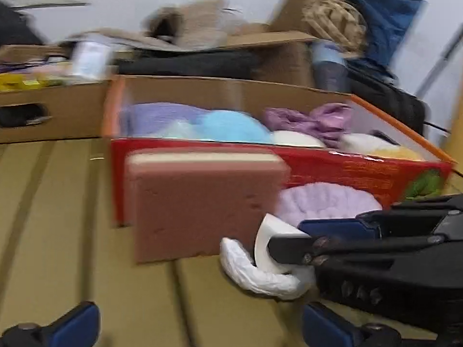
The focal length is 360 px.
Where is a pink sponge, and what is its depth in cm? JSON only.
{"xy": [189, 199], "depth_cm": 21.6}
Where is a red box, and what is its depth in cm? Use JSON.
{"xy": [390, 180], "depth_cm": 28.3}
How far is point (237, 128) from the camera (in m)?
0.348
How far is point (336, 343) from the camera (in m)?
0.106
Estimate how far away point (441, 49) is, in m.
1.035
